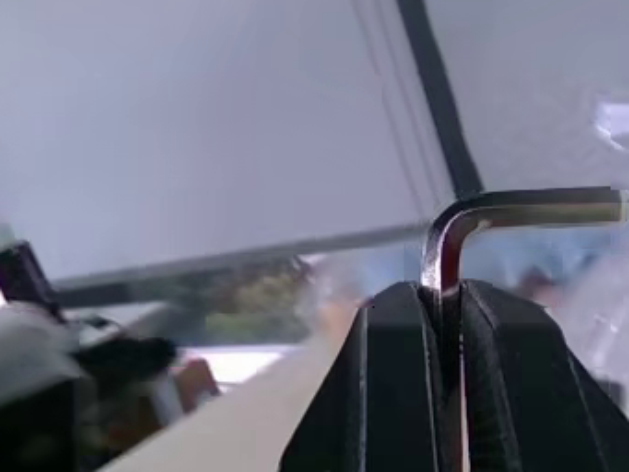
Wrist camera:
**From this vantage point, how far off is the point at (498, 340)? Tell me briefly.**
The distance from the camera to the point at (498, 340) is 7.6 centimeters.

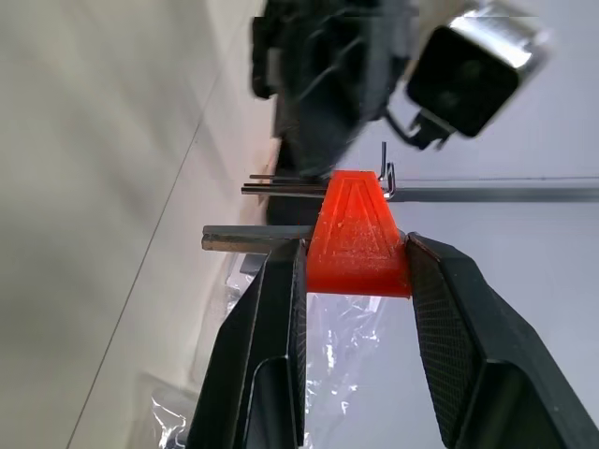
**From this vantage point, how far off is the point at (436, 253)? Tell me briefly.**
The distance from the camera to the point at (436, 253) is 7.9 centimeters.

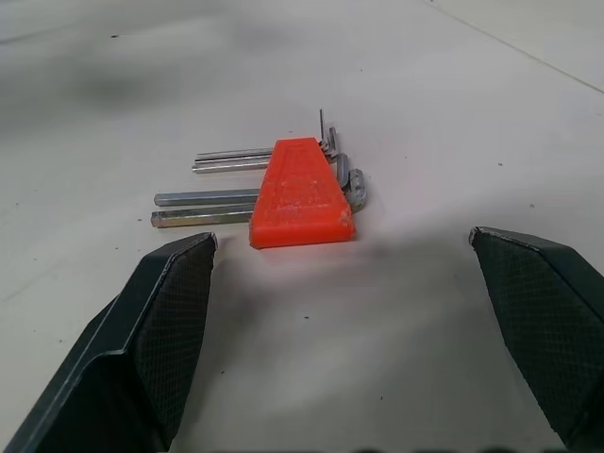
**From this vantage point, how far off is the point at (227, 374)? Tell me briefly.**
The distance from the camera to the point at (227, 374) is 8.5 centimeters.

